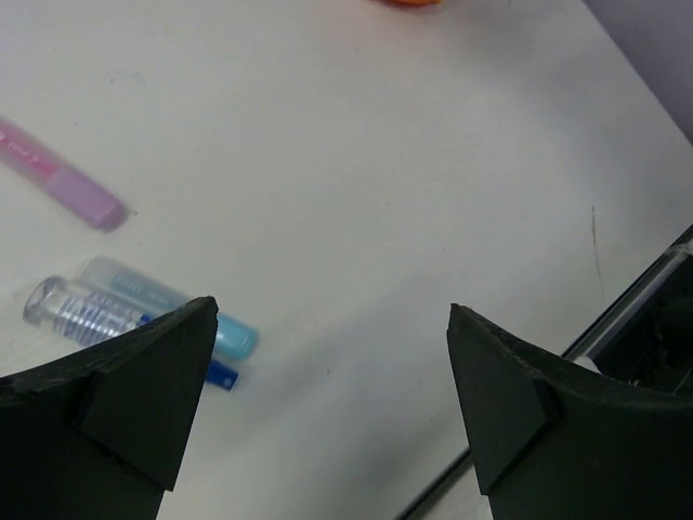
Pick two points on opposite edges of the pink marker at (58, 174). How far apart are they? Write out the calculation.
Real span ≈ 2.5 cm
Opposite edges: (46, 192), (67, 162)
Span in the image = √((67 - 46)² + (192 - 162)²) = 37 px
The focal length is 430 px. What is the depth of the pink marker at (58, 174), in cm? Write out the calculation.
Distance = focal length × real span / span in the image = 430 × 2.5 / 37 = 29.1 cm
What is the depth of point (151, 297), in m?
0.274
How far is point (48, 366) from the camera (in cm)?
8.6
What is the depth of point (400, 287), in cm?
34.5
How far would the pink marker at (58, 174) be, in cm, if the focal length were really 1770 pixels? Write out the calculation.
Distance = focal length × real span / span in the image = 1770 × 2.5 / 37 = 119.6 cm
